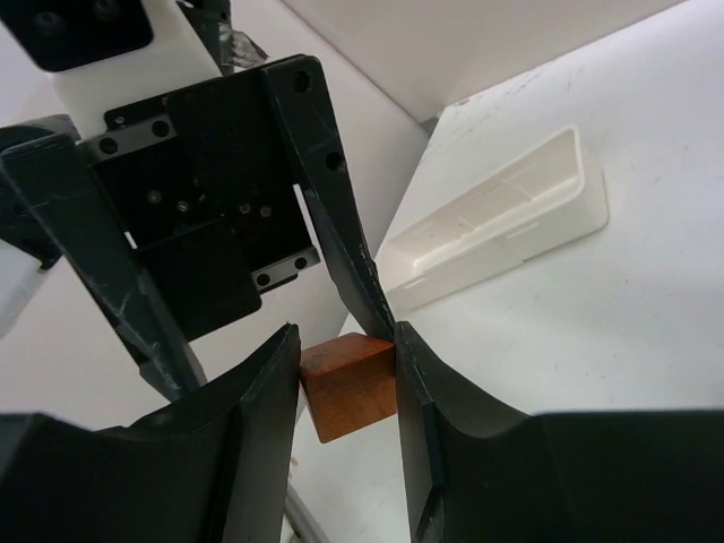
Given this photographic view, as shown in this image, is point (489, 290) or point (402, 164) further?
point (402, 164)

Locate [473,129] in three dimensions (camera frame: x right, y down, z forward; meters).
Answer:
(0.172, -0.228, 0.700)

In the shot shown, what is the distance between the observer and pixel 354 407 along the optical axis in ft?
0.48

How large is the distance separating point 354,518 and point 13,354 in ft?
1.66

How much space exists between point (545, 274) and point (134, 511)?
452 mm

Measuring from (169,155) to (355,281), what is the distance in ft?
0.28

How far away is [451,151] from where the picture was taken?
2.389 ft

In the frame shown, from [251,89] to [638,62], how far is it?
0.48m

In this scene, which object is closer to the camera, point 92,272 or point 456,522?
point 456,522

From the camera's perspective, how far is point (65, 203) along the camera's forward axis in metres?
0.14

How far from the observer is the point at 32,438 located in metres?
0.03

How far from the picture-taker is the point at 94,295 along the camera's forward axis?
0.15 meters

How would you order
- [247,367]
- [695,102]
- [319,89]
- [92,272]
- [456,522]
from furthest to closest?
1. [695,102]
2. [319,89]
3. [92,272]
4. [247,367]
5. [456,522]

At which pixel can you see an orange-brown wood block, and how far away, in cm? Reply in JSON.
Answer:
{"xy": [352, 388], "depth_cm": 14.0}

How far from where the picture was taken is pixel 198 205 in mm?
178

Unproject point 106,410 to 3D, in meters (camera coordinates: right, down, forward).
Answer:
(-0.384, 0.202, 0.661)

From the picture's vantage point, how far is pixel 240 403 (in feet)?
0.27

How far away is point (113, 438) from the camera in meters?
0.04
